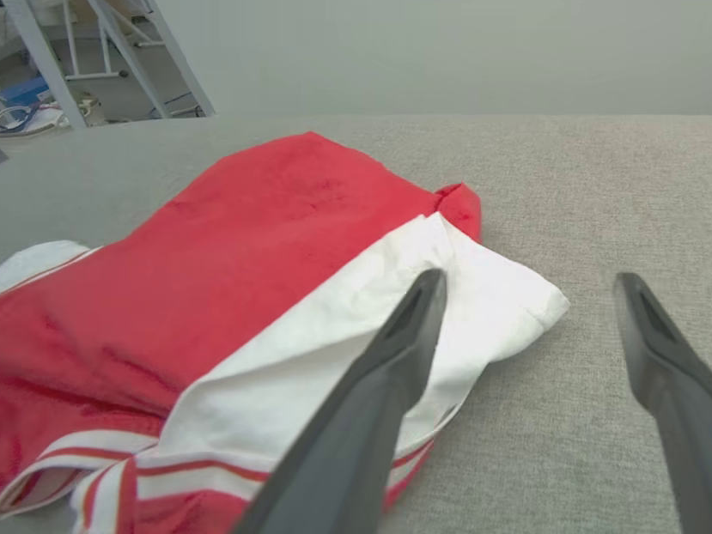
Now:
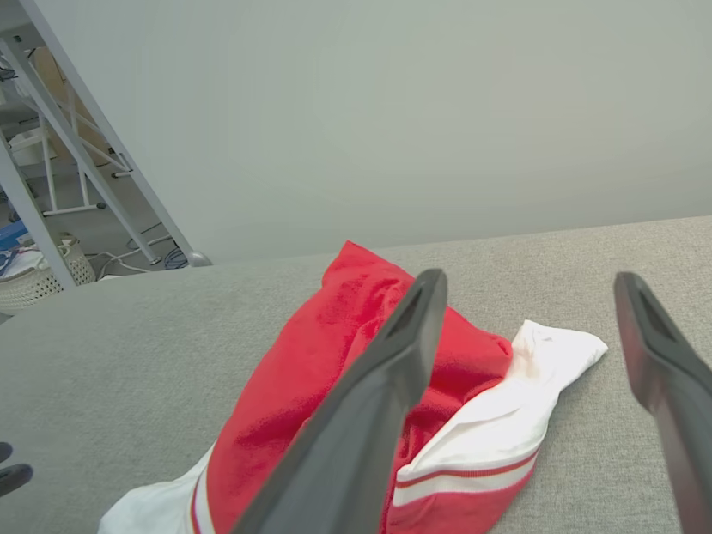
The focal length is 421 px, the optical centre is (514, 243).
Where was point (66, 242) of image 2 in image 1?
[86, 102]
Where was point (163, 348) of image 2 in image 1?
[181, 185]
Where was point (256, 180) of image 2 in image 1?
[285, 36]
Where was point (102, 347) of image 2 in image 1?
[115, 180]
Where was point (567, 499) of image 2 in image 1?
hidden
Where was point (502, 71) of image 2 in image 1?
out of view
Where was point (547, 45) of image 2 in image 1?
out of view
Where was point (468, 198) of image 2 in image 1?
[519, 81]
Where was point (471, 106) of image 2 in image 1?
out of view
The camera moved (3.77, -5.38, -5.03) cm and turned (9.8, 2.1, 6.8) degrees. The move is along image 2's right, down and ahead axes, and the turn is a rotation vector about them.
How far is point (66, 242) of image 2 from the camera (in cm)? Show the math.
Match in image 1: (86, 102)
Lens distortion: too large to triangulate
Depth ≈ 116.9 cm
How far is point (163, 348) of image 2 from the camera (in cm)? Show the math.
Match in image 1: (181, 185)
Lens distortion: too large to triangulate
Depth ≈ 37.9 cm
